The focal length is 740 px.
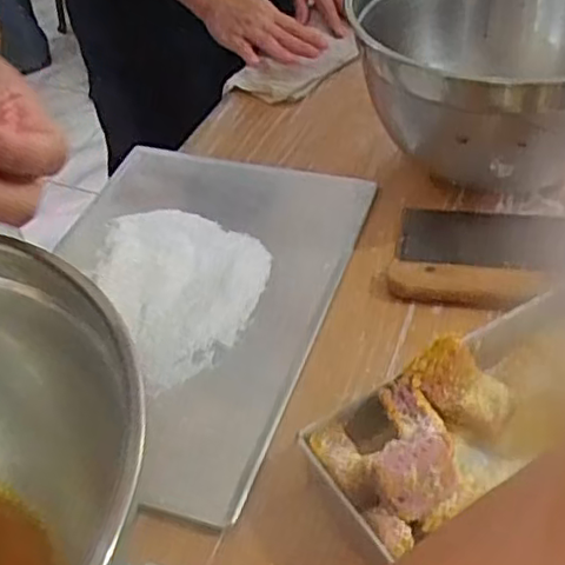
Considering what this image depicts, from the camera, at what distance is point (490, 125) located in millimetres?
553

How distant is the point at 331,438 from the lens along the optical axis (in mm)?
456

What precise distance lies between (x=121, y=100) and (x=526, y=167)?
735 mm

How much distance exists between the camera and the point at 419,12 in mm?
721

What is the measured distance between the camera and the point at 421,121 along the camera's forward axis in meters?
0.588

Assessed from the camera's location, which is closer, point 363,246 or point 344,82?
point 363,246

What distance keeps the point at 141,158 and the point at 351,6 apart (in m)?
0.270

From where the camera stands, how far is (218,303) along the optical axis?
605mm

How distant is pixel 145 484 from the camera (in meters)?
0.480

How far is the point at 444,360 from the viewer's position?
46.2 centimetres

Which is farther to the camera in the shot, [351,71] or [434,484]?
[351,71]

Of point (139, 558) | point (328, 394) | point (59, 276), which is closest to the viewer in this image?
point (59, 276)

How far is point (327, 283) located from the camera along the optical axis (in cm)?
61.5

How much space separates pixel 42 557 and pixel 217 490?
0.375ft

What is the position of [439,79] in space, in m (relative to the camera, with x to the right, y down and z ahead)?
(0.116, -0.150, 0.542)

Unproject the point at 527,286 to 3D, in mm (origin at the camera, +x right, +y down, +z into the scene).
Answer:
(195, 3, 582)

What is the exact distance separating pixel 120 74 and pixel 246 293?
623mm

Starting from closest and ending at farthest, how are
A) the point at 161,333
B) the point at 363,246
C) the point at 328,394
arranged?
the point at 328,394 < the point at 161,333 < the point at 363,246

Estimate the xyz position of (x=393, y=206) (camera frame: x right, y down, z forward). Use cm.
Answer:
(10.1, -6.9, 66.8)

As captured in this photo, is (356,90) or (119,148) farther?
(119,148)

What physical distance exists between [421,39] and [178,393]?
0.427 meters

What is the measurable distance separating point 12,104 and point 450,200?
44.0 cm

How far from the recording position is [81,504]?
434mm
